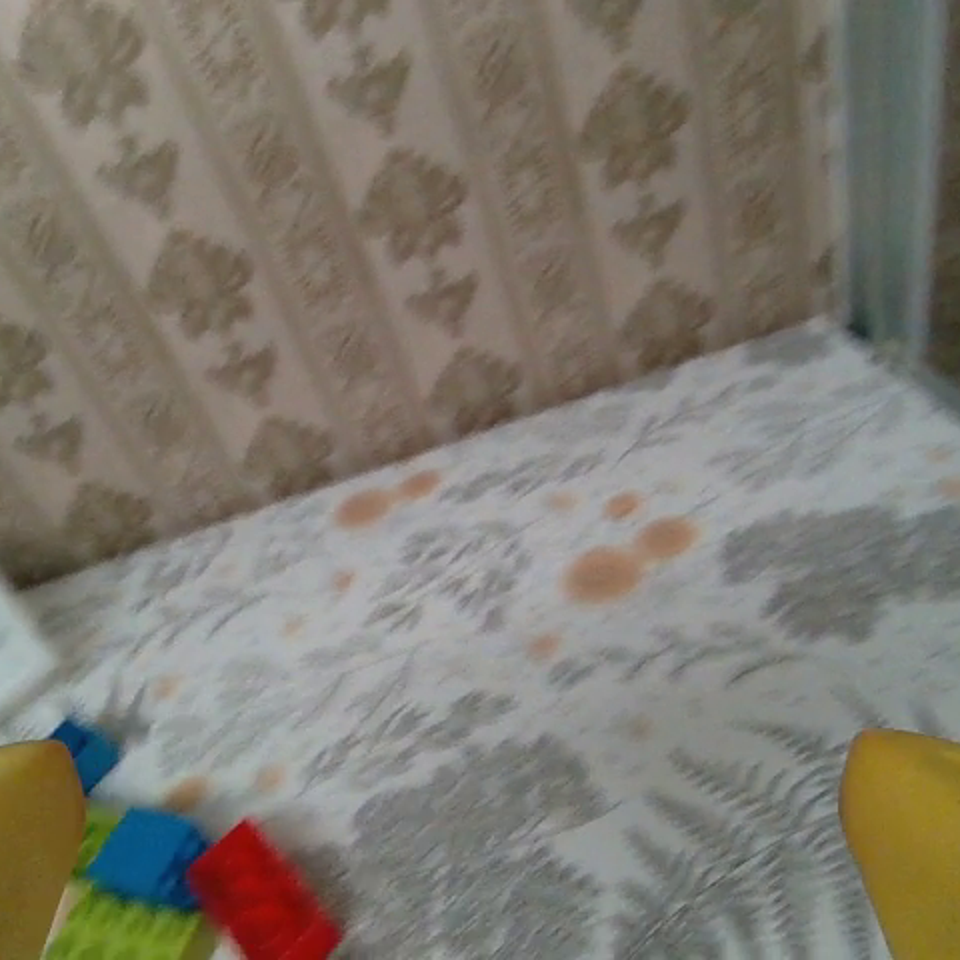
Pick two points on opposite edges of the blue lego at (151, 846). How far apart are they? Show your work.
Actual span ≈ 3.4 cm
Endpoints: (138, 898), (160, 813)
Span in the image = sqrt((160 - 138)^2 + (898 - 813)^2) = 88 px
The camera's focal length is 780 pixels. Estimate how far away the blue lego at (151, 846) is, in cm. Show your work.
Depth = focal length * actual span / span in the image = 780 * 3.4 / 88 = 30.1 cm
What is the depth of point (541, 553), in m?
0.439
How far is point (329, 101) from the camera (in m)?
0.439
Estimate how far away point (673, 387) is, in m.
0.528
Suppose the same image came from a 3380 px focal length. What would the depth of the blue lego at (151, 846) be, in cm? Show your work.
Depth = focal length * actual span / span in the image = 3380 * 3.4 / 88 = 130.6 cm
